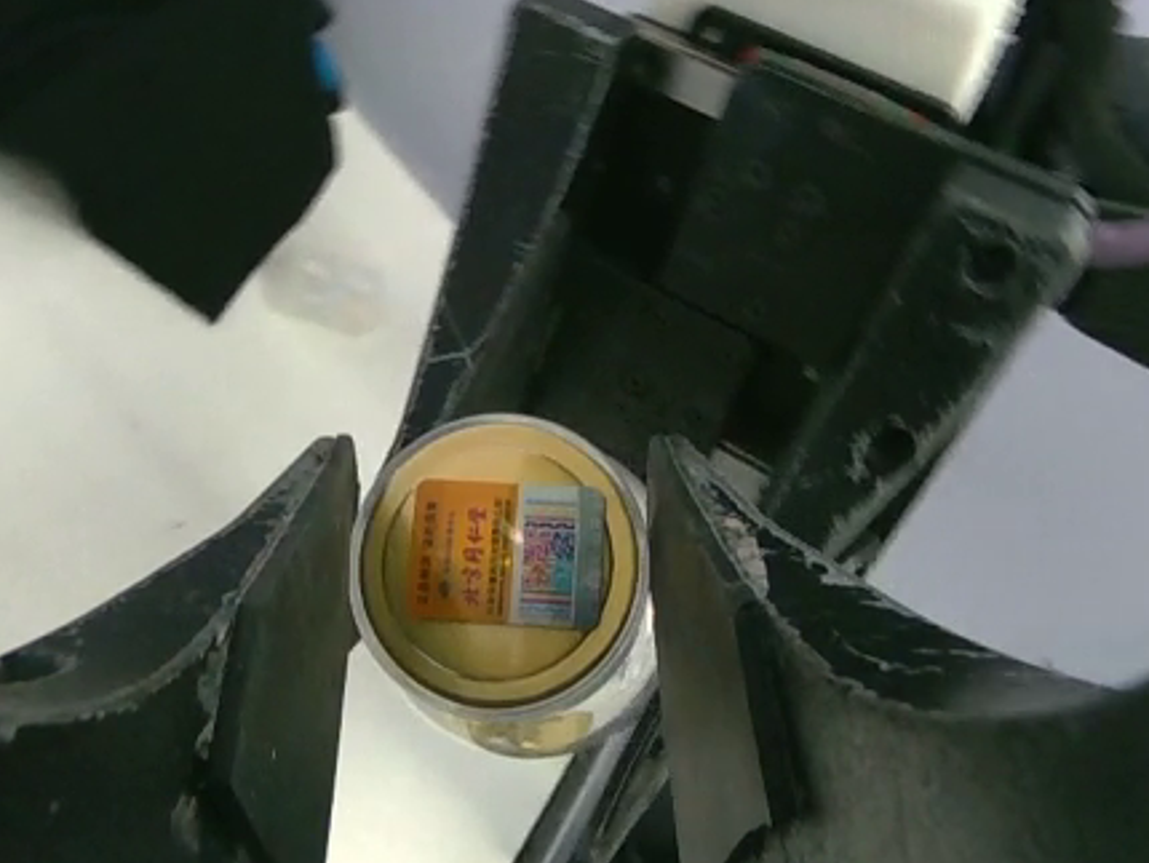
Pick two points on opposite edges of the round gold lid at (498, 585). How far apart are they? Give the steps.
Physical size ≈ 3.6 cm
Endpoints: (498, 418), (498, 706)
Apparent size = 706 - 418 = 288 px
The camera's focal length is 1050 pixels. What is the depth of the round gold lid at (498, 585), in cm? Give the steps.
Depth = focal length × physical size / apparent size = 1050 × 3.6 / 288 = 13.1 cm
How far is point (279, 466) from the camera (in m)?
0.49
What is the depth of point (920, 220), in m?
0.16
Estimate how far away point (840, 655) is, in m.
0.07
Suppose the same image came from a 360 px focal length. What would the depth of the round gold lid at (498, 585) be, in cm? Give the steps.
Depth = focal length × physical size / apparent size = 360 × 3.6 / 288 = 4.5 cm
